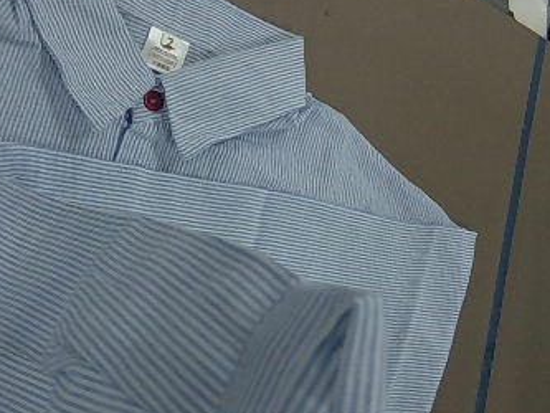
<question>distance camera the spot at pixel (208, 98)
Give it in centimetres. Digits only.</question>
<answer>45.2</answer>
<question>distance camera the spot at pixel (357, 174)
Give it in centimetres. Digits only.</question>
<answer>52.6</answer>
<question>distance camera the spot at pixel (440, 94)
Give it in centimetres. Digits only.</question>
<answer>57.7</answer>
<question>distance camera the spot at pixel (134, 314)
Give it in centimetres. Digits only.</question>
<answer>26.5</answer>
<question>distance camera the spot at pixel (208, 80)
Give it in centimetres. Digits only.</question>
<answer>45.1</answer>
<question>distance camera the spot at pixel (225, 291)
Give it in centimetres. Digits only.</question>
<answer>24.3</answer>
